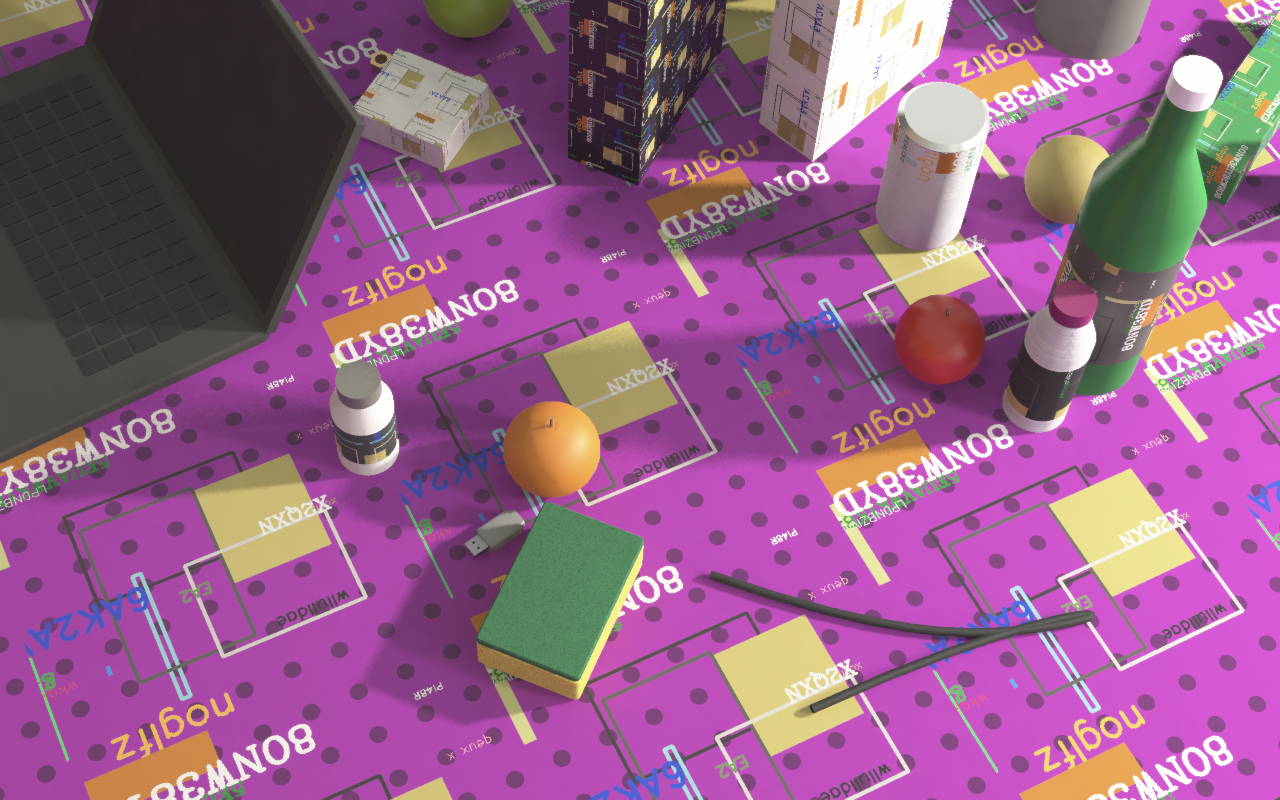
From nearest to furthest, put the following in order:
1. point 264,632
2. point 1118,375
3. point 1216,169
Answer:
point 264,632 < point 1118,375 < point 1216,169

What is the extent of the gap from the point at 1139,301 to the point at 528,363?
42.9 cm

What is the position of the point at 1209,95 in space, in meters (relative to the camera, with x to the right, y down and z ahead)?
(0.343, -0.183, 1.182)

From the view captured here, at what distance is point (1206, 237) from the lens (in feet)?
4.926

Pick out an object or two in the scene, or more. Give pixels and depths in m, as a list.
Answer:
- nut (379, 58): 1.563 m
- ball (1062, 176): 1.452 m

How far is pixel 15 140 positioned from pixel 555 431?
50.5 centimetres

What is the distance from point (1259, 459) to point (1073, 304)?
209 millimetres

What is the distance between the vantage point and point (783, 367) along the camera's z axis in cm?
142.2

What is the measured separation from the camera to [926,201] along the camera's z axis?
4.694ft

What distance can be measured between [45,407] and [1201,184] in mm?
795

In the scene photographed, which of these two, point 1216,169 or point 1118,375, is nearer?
point 1118,375

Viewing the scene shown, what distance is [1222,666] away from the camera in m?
1.307

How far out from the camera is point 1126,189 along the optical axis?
4.114ft

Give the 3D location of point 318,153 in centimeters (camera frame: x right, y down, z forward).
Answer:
(-21.7, -16.6, 132.5)

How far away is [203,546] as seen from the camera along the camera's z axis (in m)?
1.327

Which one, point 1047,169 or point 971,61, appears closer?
point 1047,169

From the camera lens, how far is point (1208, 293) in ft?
4.832

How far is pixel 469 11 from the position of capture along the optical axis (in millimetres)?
1536
